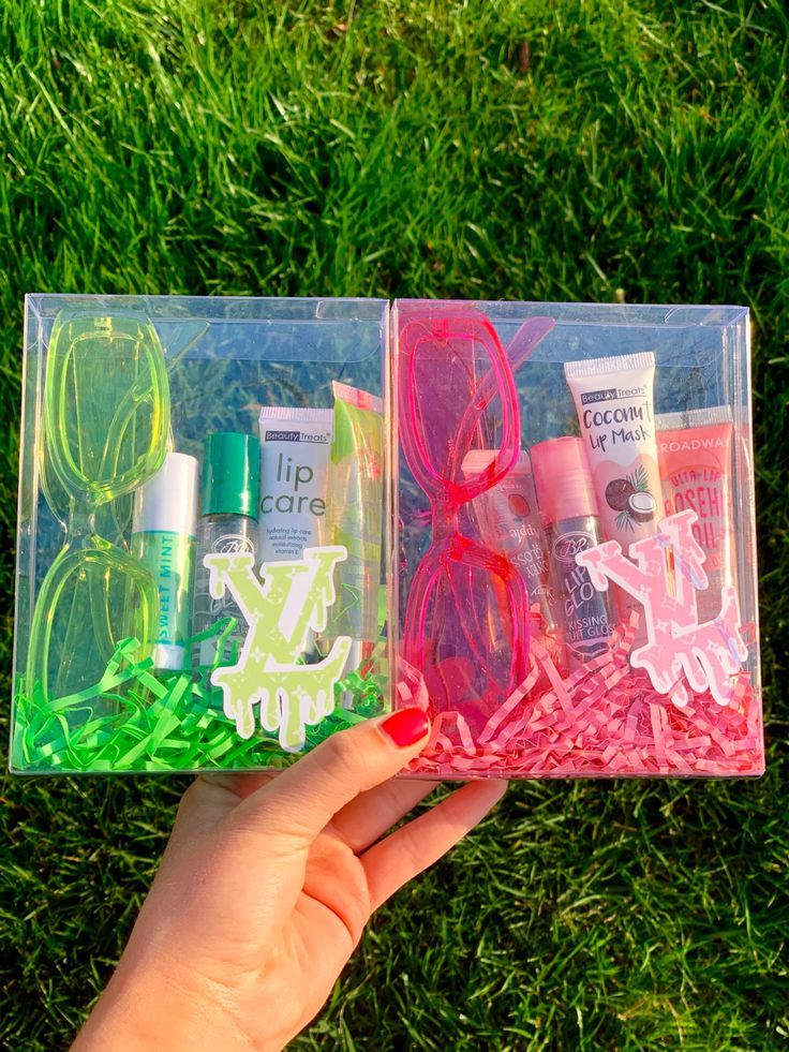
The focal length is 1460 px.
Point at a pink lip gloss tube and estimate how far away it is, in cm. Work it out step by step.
Position in the image: (568, 541)
Endpoints: (555, 440), (587, 658)
Apparent size = √((587 − 555)² + (658 − 440)²) = 220 px
Physical size ≈ 7.4 cm
Distance from the camera = focal length × physical size / apparent size = 1460 × 7.4 / 220 = 49.1 cm
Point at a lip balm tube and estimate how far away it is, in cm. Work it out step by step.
Position in the image: (356, 516)
Endpoints: (354, 387), (356, 666)
Apparent size = √((356 − 354)² + (666 − 387)²) = 279 px
Physical size ≈ 9.3 cm
Distance from the camera = focal length × physical size / apparent size = 1460 × 9.3 / 279 = 48.7 cm
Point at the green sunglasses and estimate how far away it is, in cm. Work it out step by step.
Position in the image: (87, 483)
Endpoints: (74, 692), (113, 315)
Apparent size = √((113 − 74)² + (692 − 315)²) = 379 px
Physical size ≈ 12.7 cm
Distance from the camera = focal length × physical size / apparent size = 1460 × 12.7 / 379 = 48.9 cm
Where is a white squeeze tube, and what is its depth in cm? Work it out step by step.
Position in the image: (620, 446)
Endpoints: (611, 358), (641, 637)
Apparent size = √((641 − 611)² + (637 − 358)²) = 281 px
Physical size ≈ 9.6 cm
Distance from the camera = focal length × physical size / apparent size = 1460 × 9.6 / 281 = 49.9 cm
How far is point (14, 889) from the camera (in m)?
0.60
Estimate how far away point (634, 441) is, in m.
0.50
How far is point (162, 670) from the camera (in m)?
0.47
